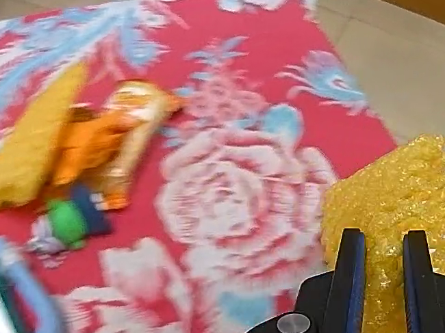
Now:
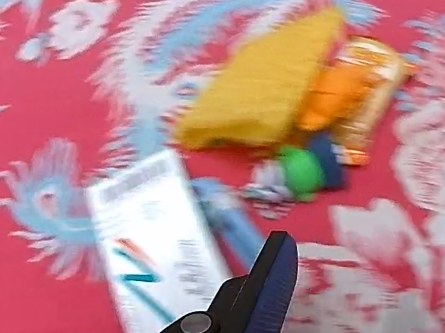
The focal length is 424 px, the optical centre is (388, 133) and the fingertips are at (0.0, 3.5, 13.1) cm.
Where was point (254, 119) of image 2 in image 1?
[11, 183]
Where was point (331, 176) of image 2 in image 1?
[93, 223]
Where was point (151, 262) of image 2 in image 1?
out of view
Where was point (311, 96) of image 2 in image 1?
[59, 152]
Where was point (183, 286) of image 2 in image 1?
out of view
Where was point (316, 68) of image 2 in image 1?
[60, 126]
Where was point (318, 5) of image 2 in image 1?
[103, 52]
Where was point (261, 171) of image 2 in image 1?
[35, 226]
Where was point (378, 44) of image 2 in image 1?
[144, 85]
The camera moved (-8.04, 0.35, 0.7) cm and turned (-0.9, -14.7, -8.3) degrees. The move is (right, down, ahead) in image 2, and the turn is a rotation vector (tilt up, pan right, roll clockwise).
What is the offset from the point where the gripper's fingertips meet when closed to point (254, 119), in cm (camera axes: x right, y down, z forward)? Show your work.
In image 1: (11, 183)
Lens distortion: too large to triangulate
Depth by eye ≈ 17.1 cm
Right of the camera ≈ -5.6 cm
Down from the camera ≈ -0.6 cm
Offset = (right, down, depth) - fingertips = (-5.6, -0.6, 17.1) - (0.0, 3.5, 13.1) = (-5.6, -4.1, 4.0) cm
Between the fingers? no
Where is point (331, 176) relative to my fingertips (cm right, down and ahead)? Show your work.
In image 1: (93, 223)
Lens distortion: too large to triangulate
Depth by eye ≈ 20.5 cm
Right of the camera = (x - centre x) · depth / focal length = (331 - 388) · 20.5 / 424 = -2.8 cm
Down from the camera = (y - centre y) · depth / focal length = (176 - 133) · 20.5 / 424 = 2.1 cm
Offset = (right, down, depth) - fingertips = (-2.8, 2.1, 20.5) - (0.0, 3.5, 13.1) = (-2.8, -1.4, 7.4) cm
Between the fingers? no
